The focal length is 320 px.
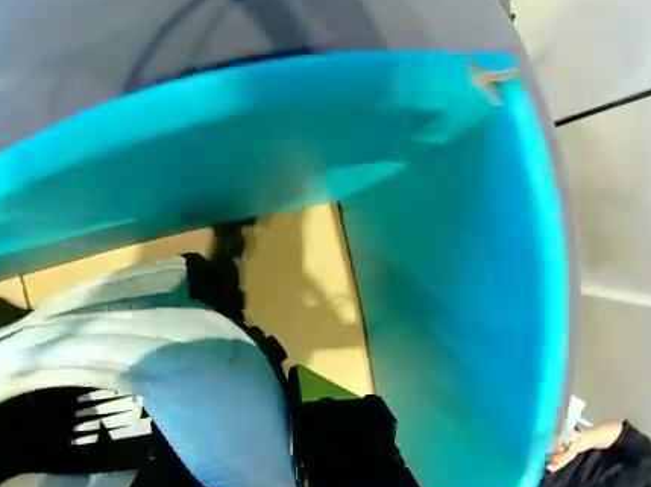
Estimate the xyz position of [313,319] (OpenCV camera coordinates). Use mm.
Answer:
(-6, 43, 181)

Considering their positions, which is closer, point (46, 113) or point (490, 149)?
point (490, 149)

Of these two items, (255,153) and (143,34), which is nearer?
(255,153)

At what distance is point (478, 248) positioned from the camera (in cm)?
7.1

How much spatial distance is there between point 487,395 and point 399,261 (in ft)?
0.199

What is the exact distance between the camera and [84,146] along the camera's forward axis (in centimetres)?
3.6

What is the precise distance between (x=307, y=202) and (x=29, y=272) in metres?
0.177

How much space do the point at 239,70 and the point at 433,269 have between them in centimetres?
8.0

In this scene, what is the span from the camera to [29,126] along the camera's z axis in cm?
14.1

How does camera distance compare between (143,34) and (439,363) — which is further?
(143,34)

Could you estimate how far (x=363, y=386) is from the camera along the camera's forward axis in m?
0.188

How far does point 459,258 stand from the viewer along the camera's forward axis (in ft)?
0.266

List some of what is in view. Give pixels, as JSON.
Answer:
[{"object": "white shoe", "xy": [96, 360]}]

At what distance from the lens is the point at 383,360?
0.165 meters

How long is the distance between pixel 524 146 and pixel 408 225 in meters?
0.059

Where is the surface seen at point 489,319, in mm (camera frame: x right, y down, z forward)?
(42, 19, 72)

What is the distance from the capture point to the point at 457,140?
6.8 cm

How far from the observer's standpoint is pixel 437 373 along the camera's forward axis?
4.14 inches
